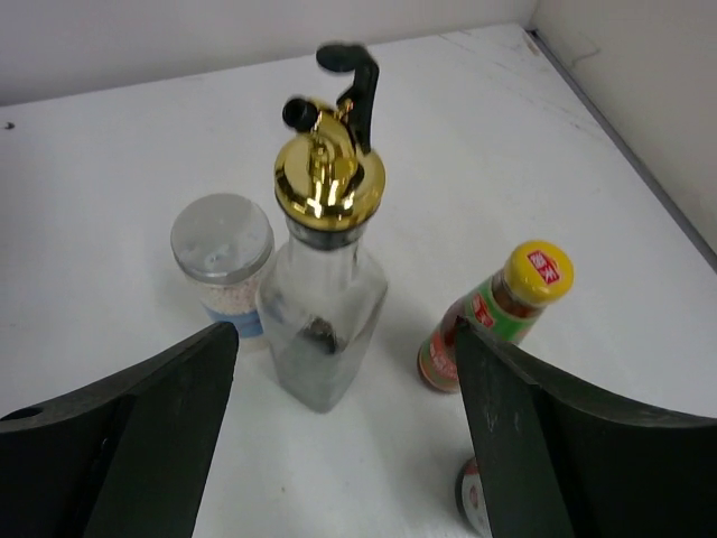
depth of the surface at <43, 107>	473 millimetres
the surface at <43, 107> to the surface at <83, 70> dist	59 millimetres
the surface at <244, 319> depth from viewpoint	306 millimetres
the surface at <83, 70>/the surface at <529, 390> farther from lens	The surface at <83, 70>
